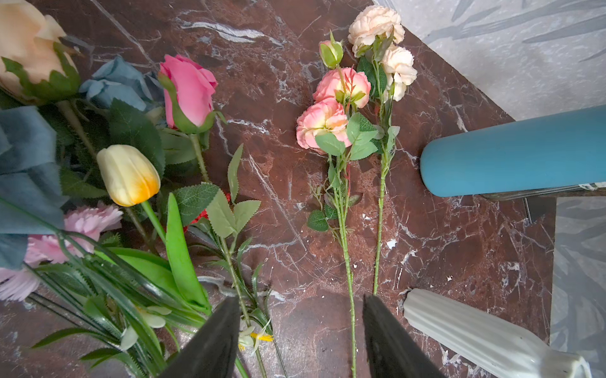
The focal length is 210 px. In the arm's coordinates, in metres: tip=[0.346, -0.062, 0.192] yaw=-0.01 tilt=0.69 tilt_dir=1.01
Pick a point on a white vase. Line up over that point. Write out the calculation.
White vase: pixel (502, 347)
Where the gripper would land: (243, 248)
Error right in the picture ≈ 0.263 m
Error up in the picture ≈ -0.100 m
Picture right, in the arm's axes = (cos(yaw), sin(yaw)) = (cos(-0.01), sin(-0.01)) = (1.000, -0.010)
Picture up, in the arm's axes = (-sin(yaw), cos(yaw)) = (0.010, 1.000)
Move = error right × picture right + error up × picture up = 0.263 × (1.000, -0.010) + (-0.100) × (0.010, 1.000) = (0.262, -0.103) m
Goal = tip + move = (0.346, -0.062) + (0.262, -0.103) = (0.608, -0.165) m
Distance to move = √(0.262² + (-0.103)²) = 0.282 m
Lined up before moving (within 0.02 m)? 0.282 ≥ 0.02, so no
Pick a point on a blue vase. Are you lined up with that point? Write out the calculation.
Blue vase: pixel (548, 151)
Where the gripper would land: (243, 248)
Error right in the picture ≈ 0.310 m
Error up in the picture ≈ 0.103 m
Picture right, in the arm's axes = (cos(yaw), sin(yaw)) = (cos(-0.01), sin(-0.01)) = (1.000, -0.010)
Picture up, in the arm's axes = (-sin(yaw), cos(yaw)) = (0.010, 1.000)
Move = error right × picture right + error up × picture up = 0.310 × (1.000, -0.010) + 0.103 × (0.010, 1.000) = (0.311, 0.100) m
Goal = tip + move = (0.346, -0.062) + (0.311, 0.100) = (0.657, 0.038) m
Distance to move = √(0.311² + 0.100²) = 0.327 m
Lined up (within 0.02 m)? 0.327 ≥ 0.02, so no
